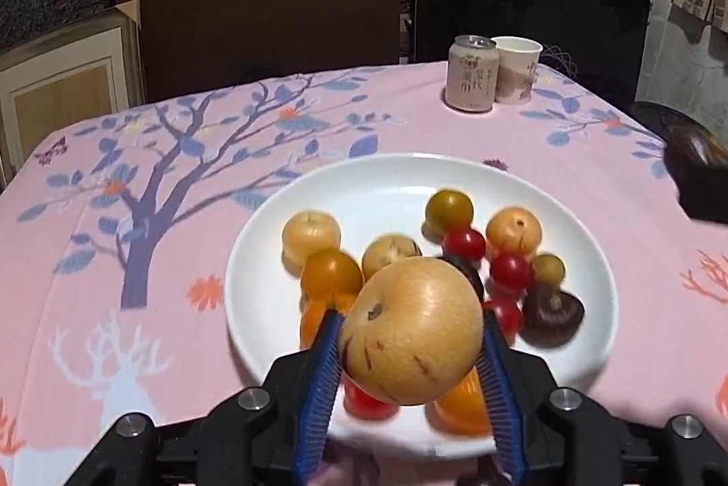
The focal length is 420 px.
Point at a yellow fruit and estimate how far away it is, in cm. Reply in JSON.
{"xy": [412, 330], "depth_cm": 9.7}
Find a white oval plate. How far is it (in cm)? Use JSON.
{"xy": [374, 196], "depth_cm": 34.9}
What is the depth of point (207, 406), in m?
0.207
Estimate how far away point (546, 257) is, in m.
0.278
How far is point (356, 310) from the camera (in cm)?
10.9
